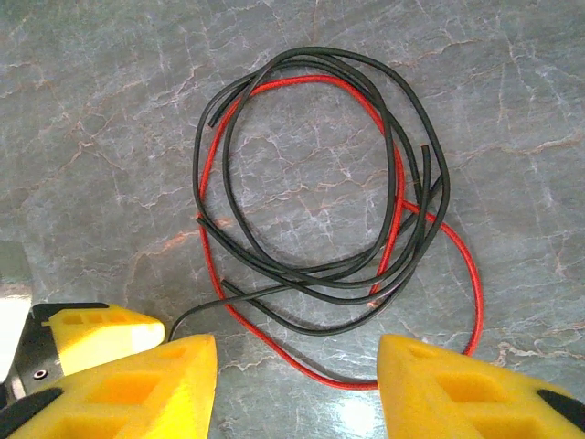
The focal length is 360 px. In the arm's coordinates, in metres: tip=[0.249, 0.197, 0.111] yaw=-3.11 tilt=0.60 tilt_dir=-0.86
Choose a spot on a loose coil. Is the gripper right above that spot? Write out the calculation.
Loose coil: pixel (315, 275)
Spot straight below the gripper: (366, 291)
Offset right in the picture: about -0.030 m
Offset up in the picture: about 0.003 m
Picture right, in the arm's axes = (cos(yaw), sin(yaw)) = (cos(-3.11), sin(-3.11)) = (-1.000, -0.032)
Picture up, in the arm's axes = (-sin(yaw), cos(yaw)) = (0.032, -1.000)
Move = offset right * picture right + offset up * picture up = -0.030 * (-1.000, -0.032) + 0.003 * (0.032, -1.000) = (0.030, -0.002) m
Goal = tip + move = (0.249, 0.197) + (0.030, -0.002) = (0.279, 0.195) m
Distance to move = sqrt(0.030^2 + (-0.002)^2) = 0.030 m
Lined up (within 0.02 m)? 0.030 >= 0.02, so no
